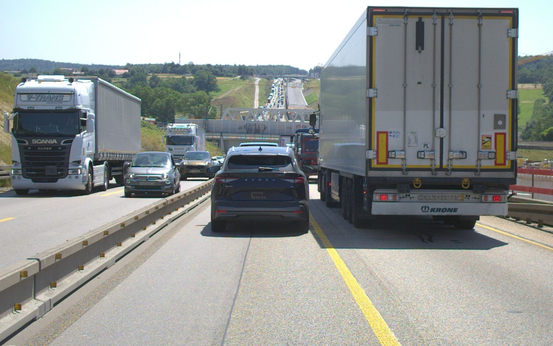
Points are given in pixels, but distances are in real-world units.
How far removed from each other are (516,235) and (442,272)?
252 inches

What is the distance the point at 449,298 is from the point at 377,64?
7083mm

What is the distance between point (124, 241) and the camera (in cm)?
1456

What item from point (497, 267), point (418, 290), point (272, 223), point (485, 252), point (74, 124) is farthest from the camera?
point (74, 124)

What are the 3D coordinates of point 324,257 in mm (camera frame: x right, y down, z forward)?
(684, 1191, 14838)

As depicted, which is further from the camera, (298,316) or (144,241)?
(144,241)

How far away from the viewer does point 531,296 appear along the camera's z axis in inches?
436

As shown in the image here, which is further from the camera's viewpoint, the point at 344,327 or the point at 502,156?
the point at 502,156

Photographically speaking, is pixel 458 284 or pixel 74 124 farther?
pixel 74 124

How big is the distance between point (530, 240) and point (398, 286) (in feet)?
23.9

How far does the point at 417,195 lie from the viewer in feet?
64.3

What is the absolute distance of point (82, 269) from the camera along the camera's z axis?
11.5 metres

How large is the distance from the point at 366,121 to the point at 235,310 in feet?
30.9

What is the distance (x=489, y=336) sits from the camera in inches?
341

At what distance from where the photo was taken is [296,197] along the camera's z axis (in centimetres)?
1825

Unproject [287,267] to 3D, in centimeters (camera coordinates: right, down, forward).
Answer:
(14, 122, 1372)

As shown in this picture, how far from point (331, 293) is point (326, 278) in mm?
1301

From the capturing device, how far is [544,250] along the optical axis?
1656cm

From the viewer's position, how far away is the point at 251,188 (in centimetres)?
1819

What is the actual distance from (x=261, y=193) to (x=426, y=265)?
4.93 m

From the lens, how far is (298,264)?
1394cm

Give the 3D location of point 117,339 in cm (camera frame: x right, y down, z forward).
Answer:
(-127, 132, 836)

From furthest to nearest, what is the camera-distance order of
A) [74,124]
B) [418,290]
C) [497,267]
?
[74,124] → [497,267] → [418,290]
